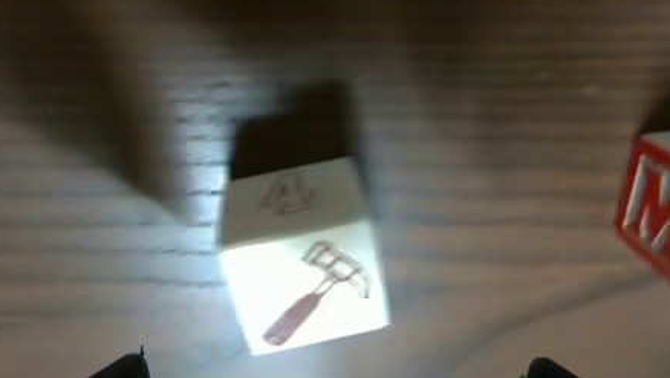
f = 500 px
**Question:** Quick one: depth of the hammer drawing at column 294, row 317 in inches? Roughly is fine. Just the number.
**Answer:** 4

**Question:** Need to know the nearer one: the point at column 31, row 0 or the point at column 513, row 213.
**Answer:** point at column 31, row 0

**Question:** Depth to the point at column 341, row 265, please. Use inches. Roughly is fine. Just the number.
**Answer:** 4

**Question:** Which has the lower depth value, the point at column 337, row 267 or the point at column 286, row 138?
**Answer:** point at column 337, row 267

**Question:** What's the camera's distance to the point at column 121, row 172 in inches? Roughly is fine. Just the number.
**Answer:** 5

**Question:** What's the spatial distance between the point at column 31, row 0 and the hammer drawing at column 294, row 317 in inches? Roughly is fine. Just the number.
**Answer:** 3

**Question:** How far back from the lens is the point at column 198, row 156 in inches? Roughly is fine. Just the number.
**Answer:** 5

